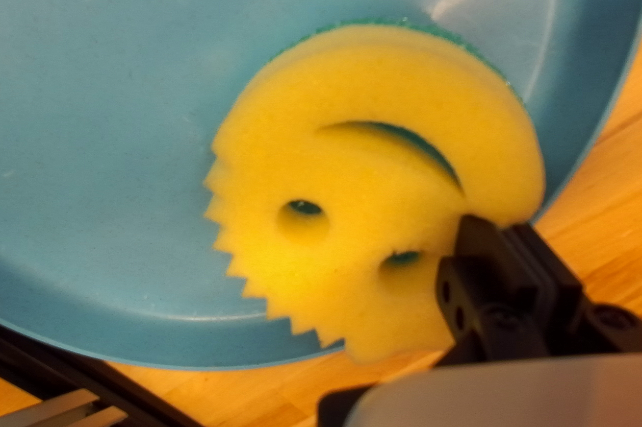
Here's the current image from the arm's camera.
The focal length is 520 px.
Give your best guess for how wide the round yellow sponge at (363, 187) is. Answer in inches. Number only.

2.9

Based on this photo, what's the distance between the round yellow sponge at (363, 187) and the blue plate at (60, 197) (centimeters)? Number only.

11.0

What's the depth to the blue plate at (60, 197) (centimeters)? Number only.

18.7

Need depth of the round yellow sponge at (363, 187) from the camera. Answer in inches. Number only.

5.8

